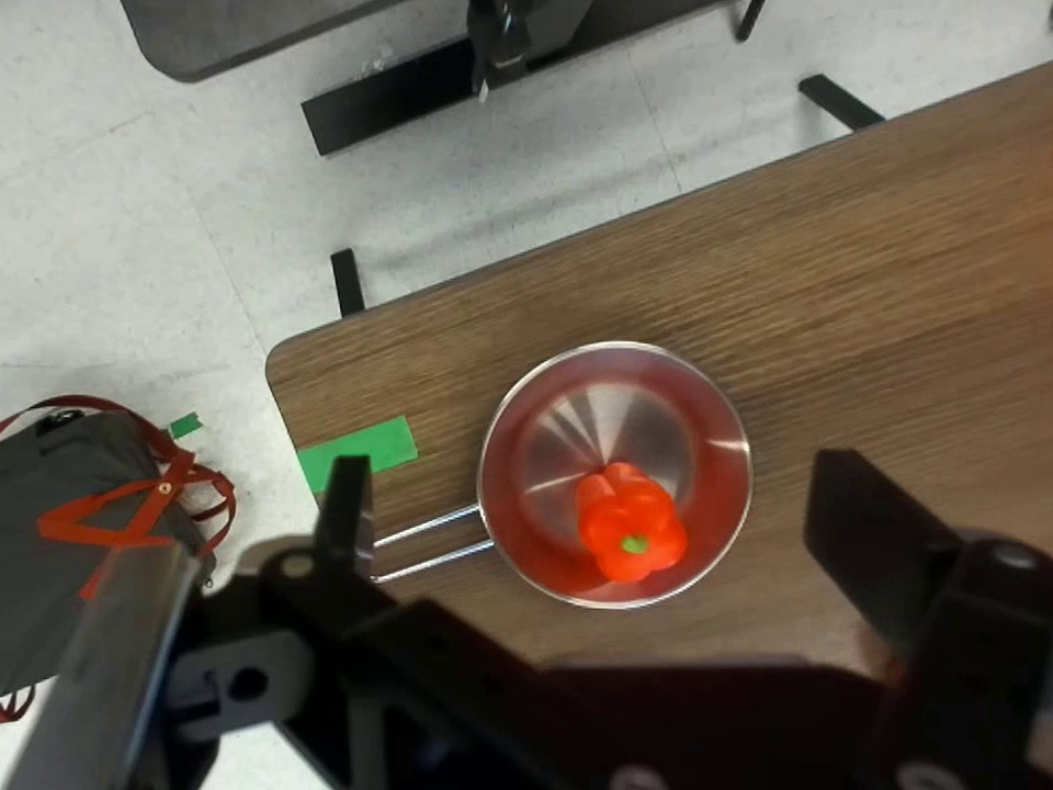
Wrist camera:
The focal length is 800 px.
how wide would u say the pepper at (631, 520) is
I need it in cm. around 5 centimetres
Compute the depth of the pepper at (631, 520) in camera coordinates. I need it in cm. around 40 centimetres
